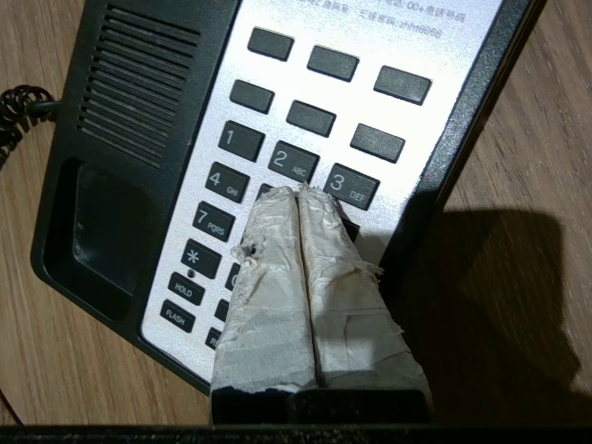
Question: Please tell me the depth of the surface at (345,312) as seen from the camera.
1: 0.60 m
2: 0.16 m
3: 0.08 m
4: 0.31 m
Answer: 3: 0.08 m

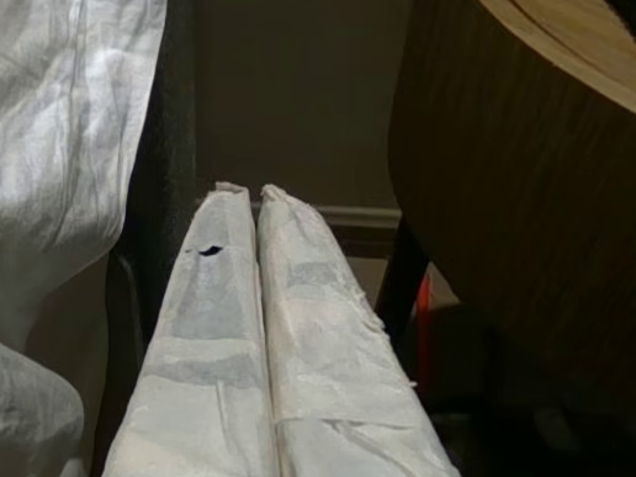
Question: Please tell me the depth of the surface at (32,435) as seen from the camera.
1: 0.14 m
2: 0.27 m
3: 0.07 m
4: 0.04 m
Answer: 2: 0.27 m

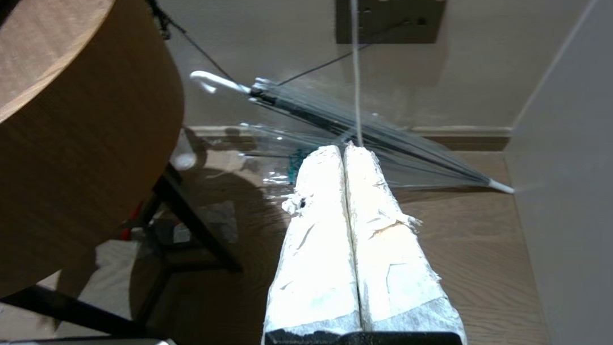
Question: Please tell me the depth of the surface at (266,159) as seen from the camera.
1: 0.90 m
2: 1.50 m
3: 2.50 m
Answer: 1: 0.90 m

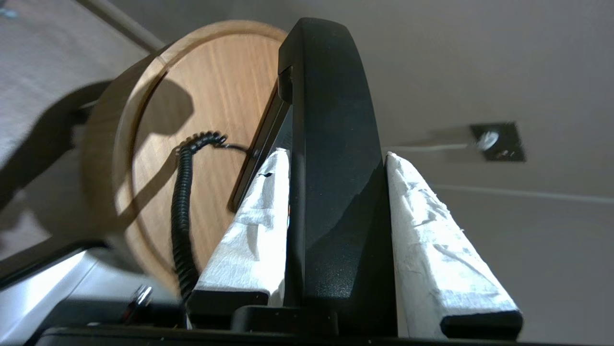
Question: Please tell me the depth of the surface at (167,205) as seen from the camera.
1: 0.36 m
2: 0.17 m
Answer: 1: 0.36 m

